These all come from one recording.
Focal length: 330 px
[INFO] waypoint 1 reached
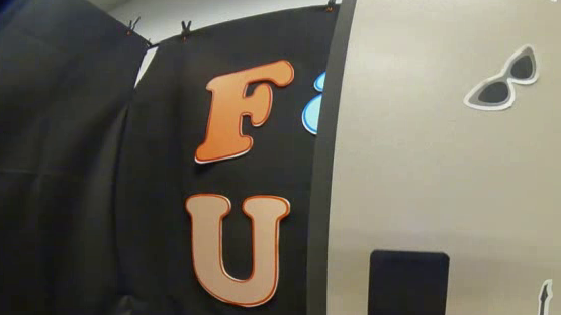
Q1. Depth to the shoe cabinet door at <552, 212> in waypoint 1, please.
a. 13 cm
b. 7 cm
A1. a

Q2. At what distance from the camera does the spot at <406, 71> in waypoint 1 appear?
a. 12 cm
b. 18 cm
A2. b

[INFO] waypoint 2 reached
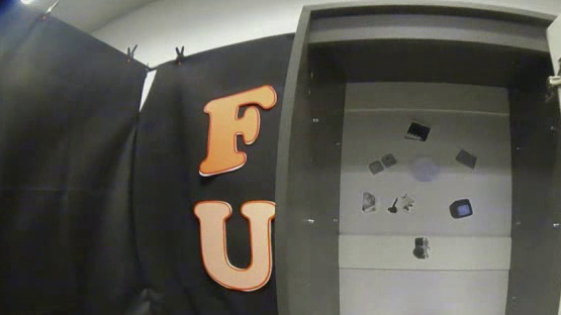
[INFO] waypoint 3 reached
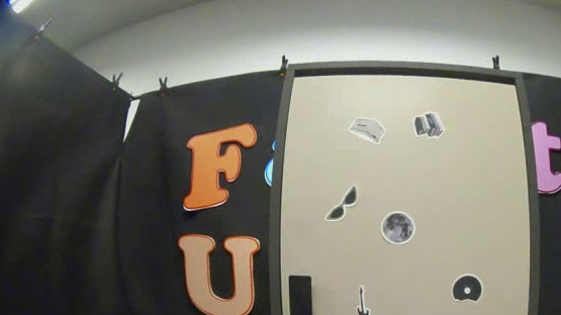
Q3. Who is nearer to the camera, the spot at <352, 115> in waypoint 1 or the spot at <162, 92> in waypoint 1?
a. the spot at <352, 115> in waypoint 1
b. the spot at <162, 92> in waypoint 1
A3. a

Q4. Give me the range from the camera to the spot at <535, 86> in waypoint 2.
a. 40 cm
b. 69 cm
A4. a

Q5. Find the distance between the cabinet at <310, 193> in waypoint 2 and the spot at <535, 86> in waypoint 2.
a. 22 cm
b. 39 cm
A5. b

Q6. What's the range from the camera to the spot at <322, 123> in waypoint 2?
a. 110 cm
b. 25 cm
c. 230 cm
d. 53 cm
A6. d

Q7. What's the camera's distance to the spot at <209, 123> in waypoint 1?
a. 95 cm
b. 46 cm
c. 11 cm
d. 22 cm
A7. a

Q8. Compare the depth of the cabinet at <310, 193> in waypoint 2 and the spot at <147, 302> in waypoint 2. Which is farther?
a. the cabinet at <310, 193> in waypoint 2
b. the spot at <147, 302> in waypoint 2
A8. b

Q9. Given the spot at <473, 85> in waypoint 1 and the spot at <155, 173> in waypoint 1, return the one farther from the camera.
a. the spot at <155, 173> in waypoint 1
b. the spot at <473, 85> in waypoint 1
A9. a

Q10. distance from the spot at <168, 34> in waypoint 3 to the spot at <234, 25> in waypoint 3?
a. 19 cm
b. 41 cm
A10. b

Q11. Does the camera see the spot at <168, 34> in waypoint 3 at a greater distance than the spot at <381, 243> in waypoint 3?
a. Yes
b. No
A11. a

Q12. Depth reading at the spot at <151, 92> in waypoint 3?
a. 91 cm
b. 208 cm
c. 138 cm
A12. c

